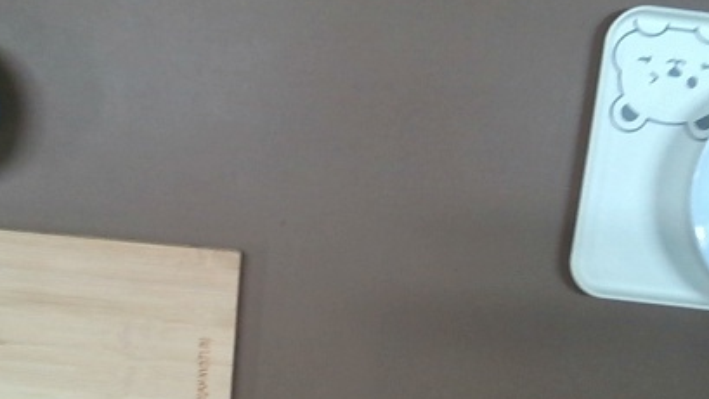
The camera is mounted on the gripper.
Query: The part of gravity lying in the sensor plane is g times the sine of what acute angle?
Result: 6°
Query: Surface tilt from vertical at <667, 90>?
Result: 90°
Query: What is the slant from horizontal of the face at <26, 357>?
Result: 1°
